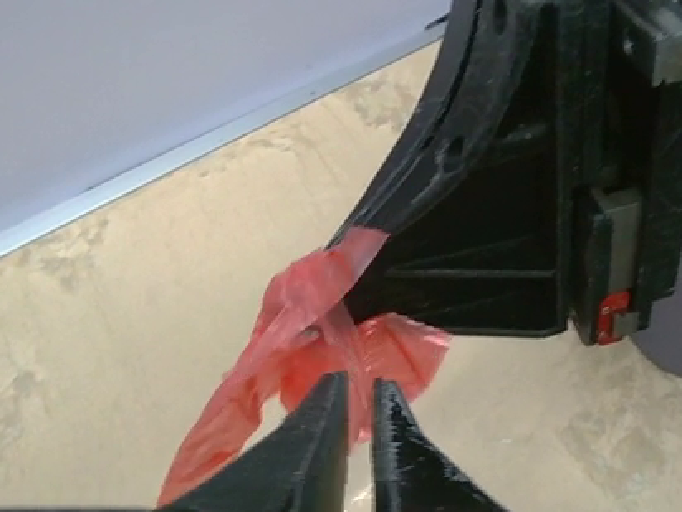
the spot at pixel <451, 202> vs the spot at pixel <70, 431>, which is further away The spot at pixel <70, 431>.
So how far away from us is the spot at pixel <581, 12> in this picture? 121 mm.
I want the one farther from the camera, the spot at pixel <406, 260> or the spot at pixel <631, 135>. The spot at pixel <406, 260>.
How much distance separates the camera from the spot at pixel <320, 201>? 617 mm.
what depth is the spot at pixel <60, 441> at 448 mm.
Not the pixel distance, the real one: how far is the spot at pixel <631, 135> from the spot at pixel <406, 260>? 67 mm.
